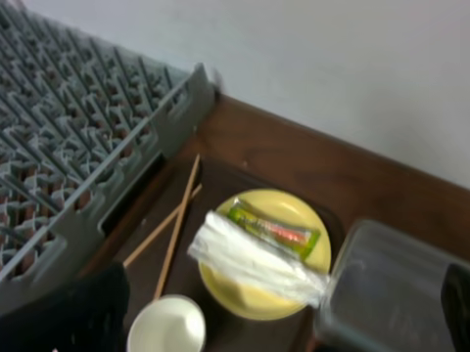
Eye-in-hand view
> How far does the hand have to reach forward to get level with the yellow plate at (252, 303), in centimetres?
24.5 cm
> Please report the distance between the fingertips and the white bowl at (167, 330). [centimetres]
34.0 cm
> what in-plane offset gets the end effector aligned with the yellow plate in the wrist cam view
[centimetres]
Left: 4.1 cm, then down: 26.5 cm
